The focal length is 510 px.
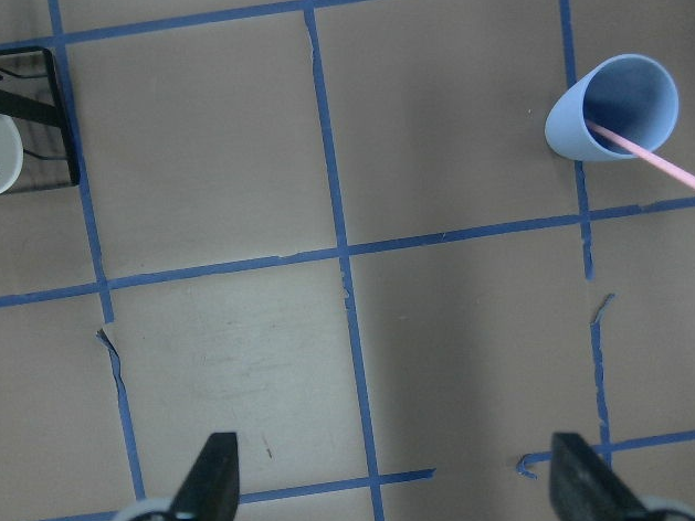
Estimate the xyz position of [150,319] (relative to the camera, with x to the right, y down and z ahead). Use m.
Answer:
(-0.194, 0.058, 0.508)

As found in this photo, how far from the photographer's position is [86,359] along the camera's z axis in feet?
1.676

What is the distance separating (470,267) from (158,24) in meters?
0.377

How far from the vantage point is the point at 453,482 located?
1.709 ft

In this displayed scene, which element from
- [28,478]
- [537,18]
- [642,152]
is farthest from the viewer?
[28,478]

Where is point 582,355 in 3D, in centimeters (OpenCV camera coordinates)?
(23.5, 9.6, 51.0)

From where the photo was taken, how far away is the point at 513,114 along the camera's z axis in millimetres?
491

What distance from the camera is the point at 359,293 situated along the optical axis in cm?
50.5

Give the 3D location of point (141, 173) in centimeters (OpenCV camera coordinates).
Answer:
(-19.8, -8.4, 49.6)

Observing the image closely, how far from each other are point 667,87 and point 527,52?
0.136 meters

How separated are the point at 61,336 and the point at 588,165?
1.782 ft

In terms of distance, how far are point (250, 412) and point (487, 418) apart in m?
0.239

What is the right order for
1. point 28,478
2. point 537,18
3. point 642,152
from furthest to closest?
point 28,478 > point 537,18 > point 642,152

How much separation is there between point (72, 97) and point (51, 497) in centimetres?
40.1

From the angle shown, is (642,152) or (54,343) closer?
(642,152)

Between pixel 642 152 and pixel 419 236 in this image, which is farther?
pixel 419 236

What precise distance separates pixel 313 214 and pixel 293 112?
0.100m

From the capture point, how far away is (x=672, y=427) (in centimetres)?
51.6

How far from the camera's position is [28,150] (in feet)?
1.604

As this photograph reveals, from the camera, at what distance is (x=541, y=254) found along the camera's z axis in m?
0.501

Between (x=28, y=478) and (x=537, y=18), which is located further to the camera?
(x=28, y=478)

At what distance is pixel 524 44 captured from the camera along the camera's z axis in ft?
1.592

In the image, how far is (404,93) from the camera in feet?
1.604
